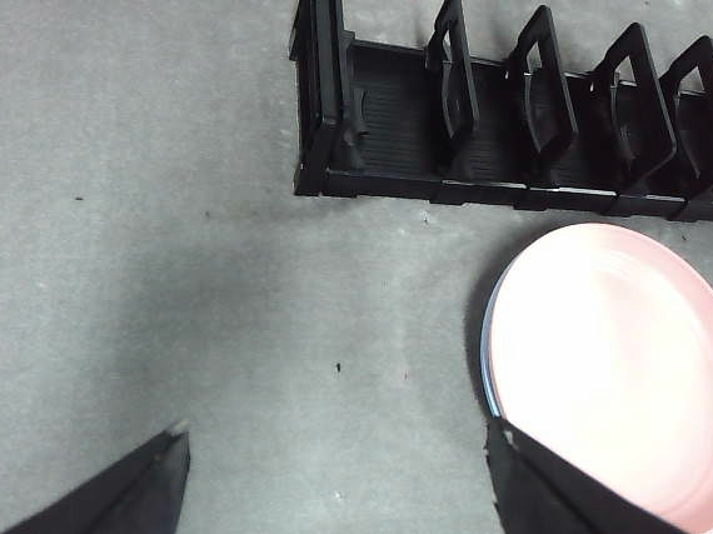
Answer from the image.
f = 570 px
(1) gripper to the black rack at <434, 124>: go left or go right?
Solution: right
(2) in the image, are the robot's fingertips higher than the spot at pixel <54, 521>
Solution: yes
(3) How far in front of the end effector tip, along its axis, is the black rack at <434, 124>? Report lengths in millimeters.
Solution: 319 mm
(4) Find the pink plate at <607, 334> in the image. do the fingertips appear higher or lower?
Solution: lower
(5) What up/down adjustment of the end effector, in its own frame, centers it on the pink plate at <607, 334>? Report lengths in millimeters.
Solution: 89 mm down
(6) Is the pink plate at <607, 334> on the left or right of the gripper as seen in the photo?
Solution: right
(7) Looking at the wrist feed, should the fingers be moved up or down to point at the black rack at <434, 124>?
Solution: up
